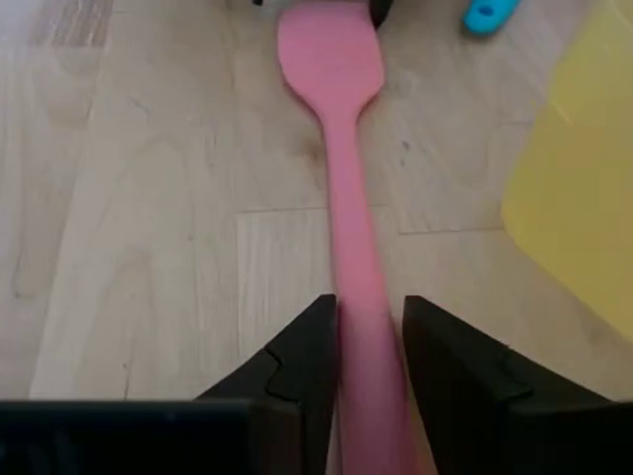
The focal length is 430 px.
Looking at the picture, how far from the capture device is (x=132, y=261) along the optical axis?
118 millimetres

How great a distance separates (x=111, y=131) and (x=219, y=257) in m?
0.060

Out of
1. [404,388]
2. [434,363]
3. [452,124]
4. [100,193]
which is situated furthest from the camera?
[452,124]

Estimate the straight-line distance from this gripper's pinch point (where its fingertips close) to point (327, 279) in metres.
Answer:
0.015

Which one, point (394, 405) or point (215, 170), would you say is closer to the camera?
point (394, 405)

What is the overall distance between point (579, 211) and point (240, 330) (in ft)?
0.293

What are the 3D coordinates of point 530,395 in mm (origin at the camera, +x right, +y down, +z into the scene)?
(30, 22, 58)

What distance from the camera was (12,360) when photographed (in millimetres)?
104

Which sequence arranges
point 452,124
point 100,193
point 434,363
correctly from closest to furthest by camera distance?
point 434,363 → point 100,193 → point 452,124

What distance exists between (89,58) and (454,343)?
157 mm

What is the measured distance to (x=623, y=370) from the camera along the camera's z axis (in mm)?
109

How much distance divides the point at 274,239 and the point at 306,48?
0.265 feet

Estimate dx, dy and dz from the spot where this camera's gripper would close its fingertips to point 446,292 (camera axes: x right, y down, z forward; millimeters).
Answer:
(23, -4, 9)

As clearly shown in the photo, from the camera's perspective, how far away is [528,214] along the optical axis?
117 millimetres

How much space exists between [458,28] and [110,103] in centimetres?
13.8

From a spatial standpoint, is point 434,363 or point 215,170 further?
point 215,170

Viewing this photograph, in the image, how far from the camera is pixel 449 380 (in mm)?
75

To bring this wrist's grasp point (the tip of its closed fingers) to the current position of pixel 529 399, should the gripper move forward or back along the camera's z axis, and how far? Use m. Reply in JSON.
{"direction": "back", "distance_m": 0.051}

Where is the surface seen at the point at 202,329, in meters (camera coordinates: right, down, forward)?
(-0.029, 0.023, 0.109)

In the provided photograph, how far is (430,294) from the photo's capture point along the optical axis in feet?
0.383

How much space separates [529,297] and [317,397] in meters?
0.077

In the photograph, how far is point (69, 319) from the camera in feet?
0.359

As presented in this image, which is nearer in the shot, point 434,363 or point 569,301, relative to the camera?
point 434,363

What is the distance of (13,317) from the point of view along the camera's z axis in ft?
0.357

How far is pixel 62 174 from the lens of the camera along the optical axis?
0.131m

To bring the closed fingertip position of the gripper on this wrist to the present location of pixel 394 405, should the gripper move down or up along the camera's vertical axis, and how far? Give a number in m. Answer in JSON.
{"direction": "down", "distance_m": 0.020}

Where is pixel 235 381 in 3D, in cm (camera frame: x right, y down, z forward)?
(-1.2, 2.1, 6.3)
